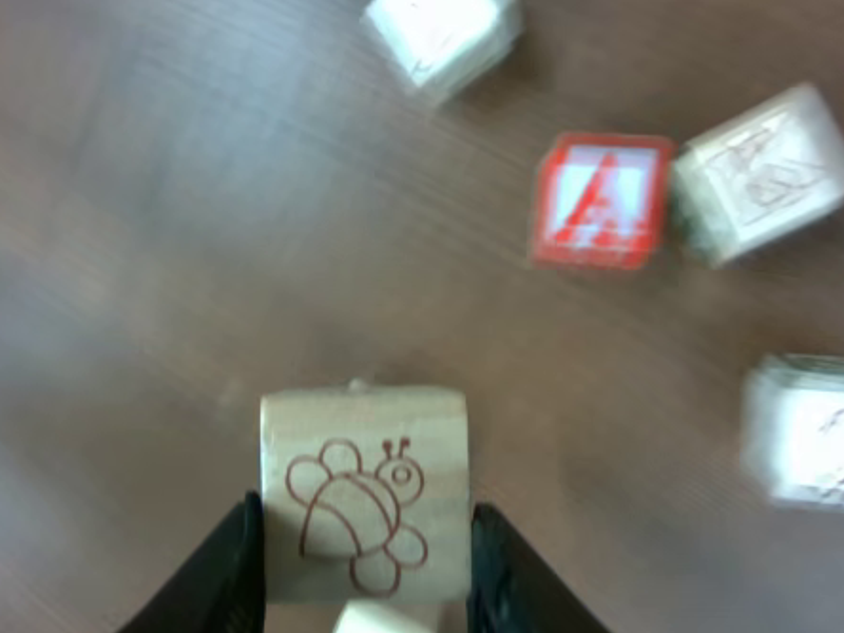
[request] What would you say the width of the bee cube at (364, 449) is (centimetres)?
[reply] 3.0 centimetres wide.
